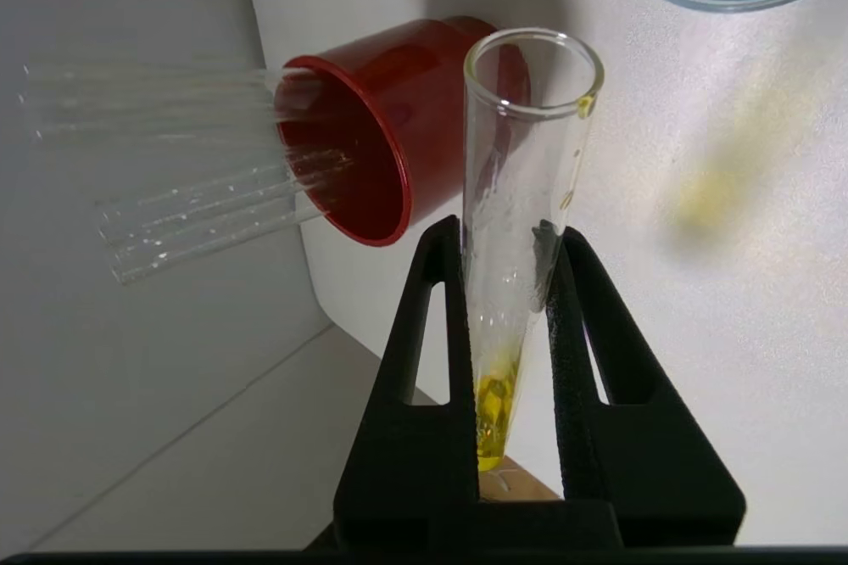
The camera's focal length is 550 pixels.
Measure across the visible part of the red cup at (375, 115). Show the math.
Actual span: about 9.1 cm
Endpoints: (351, 236), (394, 27)
Span in the image = sqrt((394 - 351)^2 + (236 - 27)^2) = 213 px
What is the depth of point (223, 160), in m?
0.415
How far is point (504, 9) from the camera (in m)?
0.243
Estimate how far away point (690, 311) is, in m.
0.258
